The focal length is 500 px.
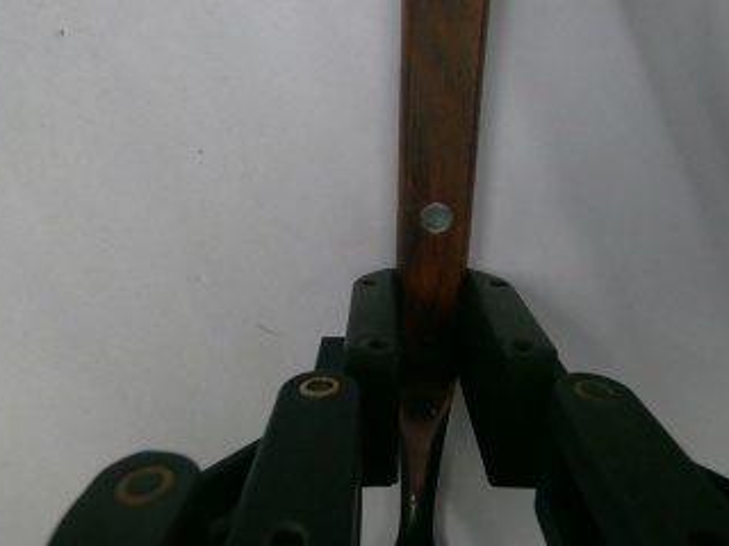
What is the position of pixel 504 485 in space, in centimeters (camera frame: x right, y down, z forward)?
(2.1, 3.2, 7.4)

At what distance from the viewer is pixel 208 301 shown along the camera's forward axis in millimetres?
110

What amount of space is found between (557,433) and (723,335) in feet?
0.217

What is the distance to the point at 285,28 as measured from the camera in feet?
0.318

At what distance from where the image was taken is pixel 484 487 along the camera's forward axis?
0.113 meters

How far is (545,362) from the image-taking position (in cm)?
6.8

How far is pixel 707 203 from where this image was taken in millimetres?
98

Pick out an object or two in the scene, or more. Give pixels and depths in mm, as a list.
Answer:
- fork (438, 171): 80 mm

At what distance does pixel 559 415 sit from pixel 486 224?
0.048 meters

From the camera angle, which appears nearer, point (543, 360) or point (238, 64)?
point (543, 360)

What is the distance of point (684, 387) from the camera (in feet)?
0.351

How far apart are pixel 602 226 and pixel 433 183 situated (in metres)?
0.043

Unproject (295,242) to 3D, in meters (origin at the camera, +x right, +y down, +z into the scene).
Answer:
(-0.015, -0.007, 0.106)

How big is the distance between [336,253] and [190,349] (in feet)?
0.132

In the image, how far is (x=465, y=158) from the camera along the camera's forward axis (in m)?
0.079

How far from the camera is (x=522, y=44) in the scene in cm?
9.4

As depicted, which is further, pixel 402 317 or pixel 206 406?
pixel 206 406

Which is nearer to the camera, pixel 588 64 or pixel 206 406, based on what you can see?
pixel 588 64
